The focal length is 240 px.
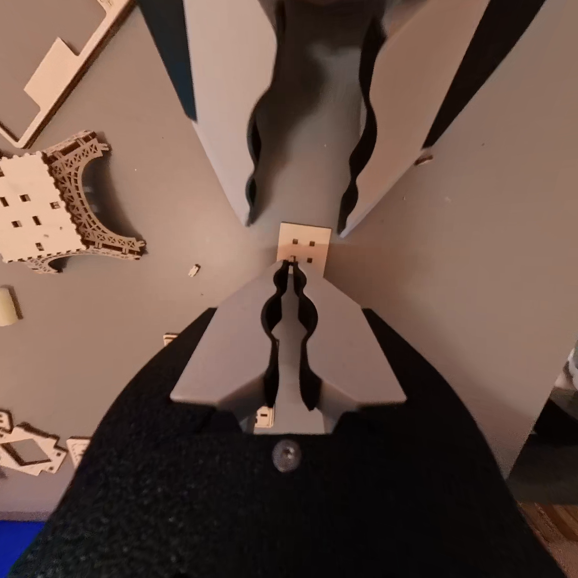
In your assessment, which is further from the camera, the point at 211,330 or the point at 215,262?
the point at 215,262

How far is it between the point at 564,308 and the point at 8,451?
0.471m

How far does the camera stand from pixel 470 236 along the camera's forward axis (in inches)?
6.11

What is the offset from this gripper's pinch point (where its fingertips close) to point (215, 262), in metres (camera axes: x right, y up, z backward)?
(-0.049, 0.004, -0.009)

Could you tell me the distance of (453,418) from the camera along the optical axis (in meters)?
0.060

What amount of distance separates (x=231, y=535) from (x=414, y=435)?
0.043 m

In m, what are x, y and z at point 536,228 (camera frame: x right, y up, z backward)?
(0.156, 0.038, -0.153)

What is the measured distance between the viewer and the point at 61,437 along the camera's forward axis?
0.217 meters

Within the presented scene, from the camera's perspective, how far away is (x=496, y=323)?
0.578 ft

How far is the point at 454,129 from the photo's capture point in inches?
5.31

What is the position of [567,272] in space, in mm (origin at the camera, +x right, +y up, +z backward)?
(186, 11, -162)

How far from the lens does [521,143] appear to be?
0.137 metres

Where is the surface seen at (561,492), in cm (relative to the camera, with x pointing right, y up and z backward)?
(31.0, -23.1, -27.5)

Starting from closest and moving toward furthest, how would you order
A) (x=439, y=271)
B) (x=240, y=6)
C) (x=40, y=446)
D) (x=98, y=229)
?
(x=240, y=6), (x=98, y=229), (x=439, y=271), (x=40, y=446)

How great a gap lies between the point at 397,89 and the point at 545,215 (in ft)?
0.478

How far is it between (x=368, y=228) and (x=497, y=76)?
0.097 meters

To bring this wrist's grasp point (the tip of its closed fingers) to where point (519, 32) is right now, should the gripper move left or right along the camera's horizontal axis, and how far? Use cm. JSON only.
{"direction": "right", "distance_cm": 6.1}

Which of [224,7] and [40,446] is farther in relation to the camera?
[40,446]

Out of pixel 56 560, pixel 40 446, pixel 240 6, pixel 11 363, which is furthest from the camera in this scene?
pixel 40 446

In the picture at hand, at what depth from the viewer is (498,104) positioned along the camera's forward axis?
131 millimetres

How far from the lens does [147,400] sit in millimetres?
64

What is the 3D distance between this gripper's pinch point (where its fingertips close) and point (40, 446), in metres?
0.275

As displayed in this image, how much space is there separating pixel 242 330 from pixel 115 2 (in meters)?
0.164

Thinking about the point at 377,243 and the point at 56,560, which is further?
the point at 377,243

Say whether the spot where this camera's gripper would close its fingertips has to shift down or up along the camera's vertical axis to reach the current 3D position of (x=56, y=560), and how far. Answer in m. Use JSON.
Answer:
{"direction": "down", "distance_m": 0.058}

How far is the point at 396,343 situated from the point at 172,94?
16.5cm

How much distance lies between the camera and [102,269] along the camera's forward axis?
0.537 feet
